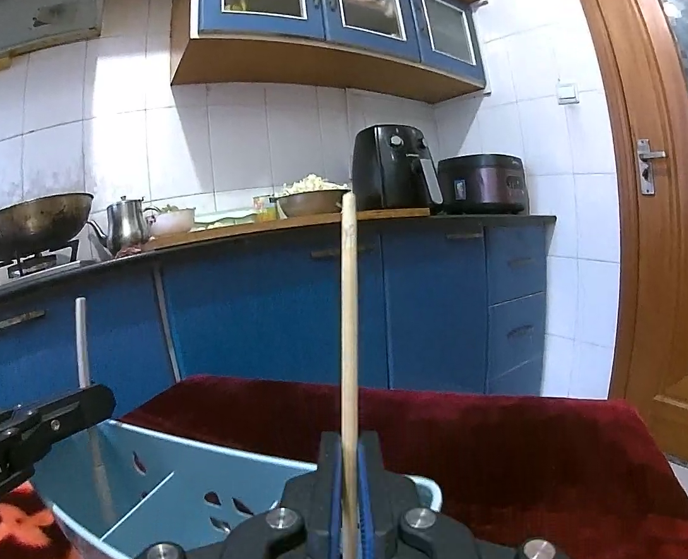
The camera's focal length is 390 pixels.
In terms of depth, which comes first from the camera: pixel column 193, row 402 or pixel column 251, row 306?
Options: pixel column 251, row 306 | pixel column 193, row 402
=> pixel column 193, row 402
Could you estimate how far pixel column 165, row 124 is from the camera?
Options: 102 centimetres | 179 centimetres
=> 102 centimetres
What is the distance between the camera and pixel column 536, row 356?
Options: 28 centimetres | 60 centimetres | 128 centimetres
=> 128 centimetres
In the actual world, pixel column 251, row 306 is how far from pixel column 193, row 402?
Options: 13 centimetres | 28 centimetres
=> 28 centimetres
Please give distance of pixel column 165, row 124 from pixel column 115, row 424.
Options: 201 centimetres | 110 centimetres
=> 110 centimetres
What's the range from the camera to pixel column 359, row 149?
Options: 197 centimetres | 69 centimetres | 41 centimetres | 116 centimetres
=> 116 centimetres
